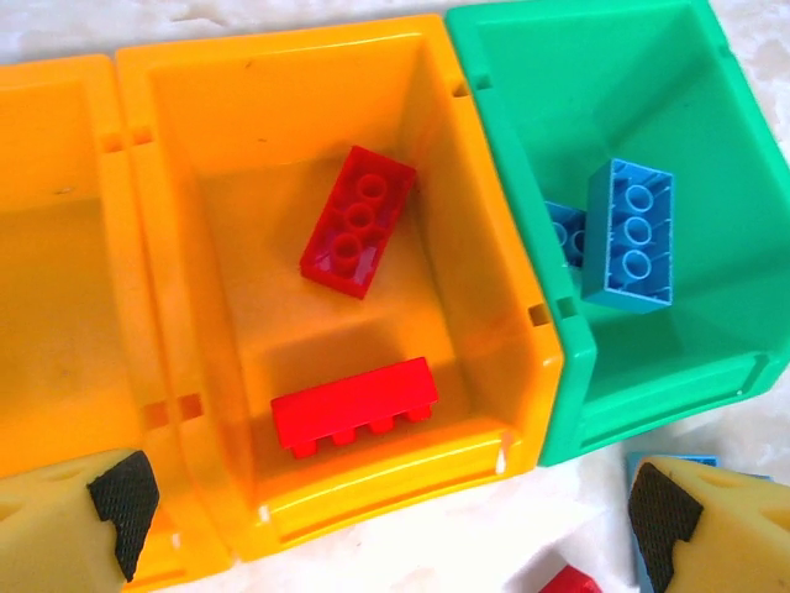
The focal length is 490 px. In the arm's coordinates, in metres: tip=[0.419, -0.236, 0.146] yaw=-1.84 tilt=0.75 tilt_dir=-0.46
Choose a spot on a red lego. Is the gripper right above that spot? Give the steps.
Red lego: at (343, 252)
Spot straight below the gripper: (347, 459)
Gap right in the image ~ -0.002 m
Gap up in the image ~ 0.091 m
Image right, in the arm's axes = (cos(yaw), sin(yaw)) = (cos(-1.84), sin(-1.84)) = (-0.266, -0.964)
Image up, in the arm's axes = (-sin(yaw), cos(yaw)) = (0.964, -0.266)
Move = gap right * image right + gap up * image up = -0.002 * (-0.266, -0.964) + 0.091 * (0.964, -0.266) = (0.088, -0.022) m
Goal = tip + move = (0.419, -0.236) + (0.088, -0.022) = (0.507, -0.258) m
Distance to move = sqrt(0.088**2 + (-0.022)**2) = 0.091 m
Lined up (within 0.02 m)? 0.091 >= 0.02, so no
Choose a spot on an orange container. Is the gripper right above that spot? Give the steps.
Orange container: at (83, 382)
Spot straight below the gripper: (347, 459)
Gap right in the image ~ -0.112 m
Gap up in the image ~ 0.030 m
Image right, in the arm's axes = (cos(yaw), sin(yaw)) = (cos(-1.84), sin(-1.84)) = (-0.266, -0.964)
Image up, in the arm's axes = (-sin(yaw), cos(yaw)) = (0.964, -0.266)
Move = gap right * image right + gap up * image up = -0.112 * (-0.266, -0.964) + 0.030 * (0.964, -0.266) = (0.059, 0.100) m
Goal = tip + move = (0.419, -0.236) + (0.059, 0.100) = (0.478, -0.136) m
Distance to move = sqrt(0.059**2 + 0.100**2) = 0.116 m
Lined up (within 0.02 m)? 0.116 >= 0.02, so no
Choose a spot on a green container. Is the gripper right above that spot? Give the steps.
Green container: at (583, 83)
Spot straight below the gripper: (347, 459)
Gap right in the image ~ 0.113 m
Gap up in the image ~ 0.180 m
Image right, in the arm's axes = (cos(yaw), sin(yaw)) = (cos(-1.84), sin(-1.84)) = (-0.266, -0.964)
Image up, in the arm's axes = (-sin(yaw), cos(yaw)) = (0.964, -0.266)
Move = gap right * image right + gap up * image up = 0.113 * (-0.266, -0.964) + 0.180 * (0.964, -0.266) = (0.143, -0.157) m
Goal = tip + move = (0.419, -0.236) + (0.143, -0.157) = (0.562, -0.393) m
Distance to move = sqrt(0.143**2 + (-0.157)**2) = 0.212 m
Lined up (within 0.02 m)? 0.212 >= 0.02, so no
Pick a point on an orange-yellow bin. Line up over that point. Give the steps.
Orange-yellow bin: at (245, 124)
Spot straight below the gripper: (347, 459)
Gap right in the image ~ -0.048 m
Gap up in the image ~ 0.135 m
Image right, in the arm's axes = (cos(yaw), sin(yaw)) = (cos(-1.84), sin(-1.84)) = (-0.266, -0.964)
Image up, in the arm's axes = (-sin(yaw), cos(yaw)) = (0.964, -0.266)
Move = gap right * image right + gap up * image up = -0.048 * (-0.266, -0.964) + 0.135 * (0.964, -0.266) = (0.143, 0.010) m
Goal = tip + move = (0.419, -0.236) + (0.143, 0.010) = (0.562, -0.226) m
Distance to move = sqrt(0.143**2 + 0.010**2) = 0.143 m
Lined up to begin with (within 0.02 m)? 0.143 >= 0.02, so no
